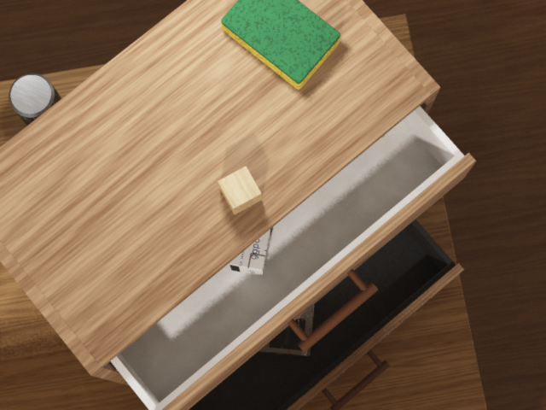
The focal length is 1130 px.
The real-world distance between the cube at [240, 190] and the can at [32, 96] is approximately 58 cm.
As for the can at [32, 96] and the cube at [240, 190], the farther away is the can.
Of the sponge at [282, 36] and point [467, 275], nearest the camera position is the sponge at [282, 36].
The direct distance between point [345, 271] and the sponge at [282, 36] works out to 25 cm.
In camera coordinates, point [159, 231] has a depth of 117 cm.
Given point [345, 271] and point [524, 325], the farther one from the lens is point [524, 325].
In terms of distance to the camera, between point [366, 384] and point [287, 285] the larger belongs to point [366, 384].
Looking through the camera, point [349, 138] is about 118 cm away.
